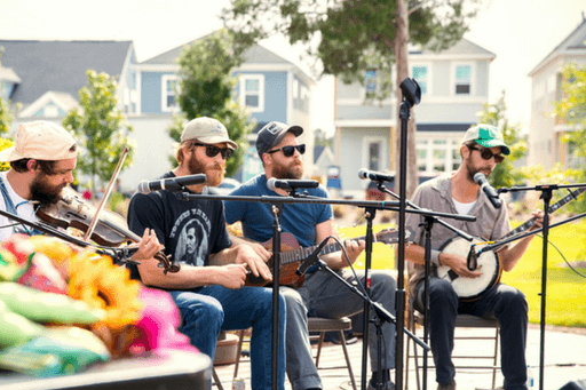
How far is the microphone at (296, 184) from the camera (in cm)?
245.5
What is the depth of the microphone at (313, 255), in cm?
267.9
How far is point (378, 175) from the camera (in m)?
2.72
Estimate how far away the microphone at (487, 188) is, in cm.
284.5
